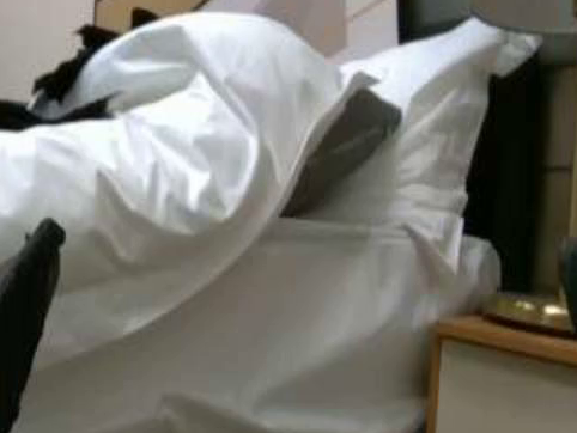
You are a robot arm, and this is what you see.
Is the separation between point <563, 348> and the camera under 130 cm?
Yes
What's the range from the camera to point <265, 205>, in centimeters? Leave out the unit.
53.4
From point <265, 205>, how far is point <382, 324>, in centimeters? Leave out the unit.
20.1
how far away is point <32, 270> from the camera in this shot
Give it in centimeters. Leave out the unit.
10.8
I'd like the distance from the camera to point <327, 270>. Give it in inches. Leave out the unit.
24.5
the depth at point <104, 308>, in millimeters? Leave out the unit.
418
